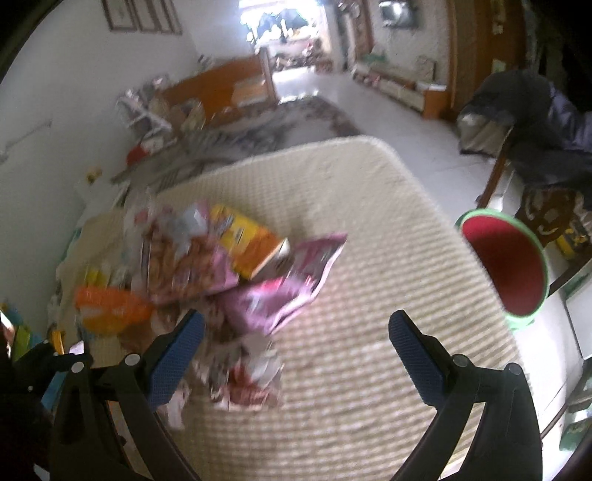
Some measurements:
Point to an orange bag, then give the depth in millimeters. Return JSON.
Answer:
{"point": [111, 307], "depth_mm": 158}
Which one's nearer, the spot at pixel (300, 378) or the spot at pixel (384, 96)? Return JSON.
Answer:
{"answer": "spot at pixel (300, 378)"}
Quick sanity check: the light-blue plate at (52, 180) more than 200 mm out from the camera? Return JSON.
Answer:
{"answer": null}
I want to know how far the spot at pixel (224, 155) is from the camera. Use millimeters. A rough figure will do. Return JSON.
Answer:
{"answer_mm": 470}
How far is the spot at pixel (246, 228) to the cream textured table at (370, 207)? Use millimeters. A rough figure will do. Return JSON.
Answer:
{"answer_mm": 163}
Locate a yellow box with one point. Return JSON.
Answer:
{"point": [252, 241]}
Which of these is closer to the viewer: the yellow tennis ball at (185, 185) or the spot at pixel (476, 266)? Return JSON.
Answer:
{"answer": null}
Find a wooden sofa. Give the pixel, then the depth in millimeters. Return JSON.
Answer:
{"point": [222, 89], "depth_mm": 599}
